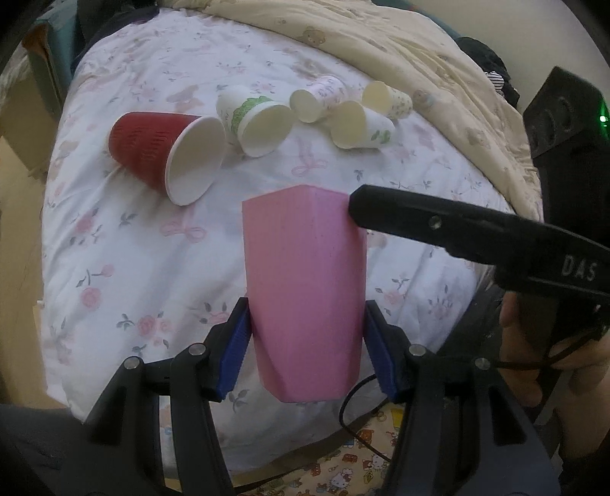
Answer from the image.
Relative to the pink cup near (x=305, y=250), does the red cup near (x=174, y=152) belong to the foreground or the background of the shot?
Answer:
the background
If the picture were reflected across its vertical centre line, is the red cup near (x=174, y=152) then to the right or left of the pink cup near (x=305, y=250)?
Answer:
right
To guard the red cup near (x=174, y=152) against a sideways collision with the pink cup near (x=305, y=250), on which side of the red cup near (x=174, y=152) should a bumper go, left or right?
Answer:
right
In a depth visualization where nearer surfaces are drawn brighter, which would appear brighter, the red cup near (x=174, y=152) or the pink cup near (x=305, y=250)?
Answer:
the pink cup
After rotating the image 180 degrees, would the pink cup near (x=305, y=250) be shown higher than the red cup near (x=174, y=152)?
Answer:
yes
